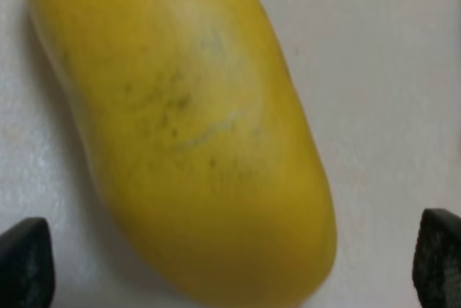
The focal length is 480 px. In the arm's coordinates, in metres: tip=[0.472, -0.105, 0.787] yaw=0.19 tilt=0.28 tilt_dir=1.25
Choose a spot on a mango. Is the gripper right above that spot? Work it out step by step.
Mango: at (157, 34)
Going straight down, the gripper lands at: (230, 246)
Error right in the picture ≈ -0.019 m
Error up in the picture ≈ 0.051 m
Picture right, in the arm's axes = (cos(yaw), sin(yaw)) = (cos(0.19), sin(0.19)) = (0.982, 0.189)
Picture up, in the arm's axes = (-sin(yaw), cos(yaw)) = (-0.189, 0.982)
Move = error right × picture right + error up × picture up = -0.019 × (0.982, 0.189) + 0.051 × (-0.189, 0.982) = (-0.028, 0.046) m
New position = tip + move = (0.472, -0.105) + (-0.028, 0.046) = (0.444, -0.059) m
Length of the move = √((-0.028)² + 0.046²) = 0.054 m
Lined up (within 0.02 m)? 0.054 ≥ 0.02, so no
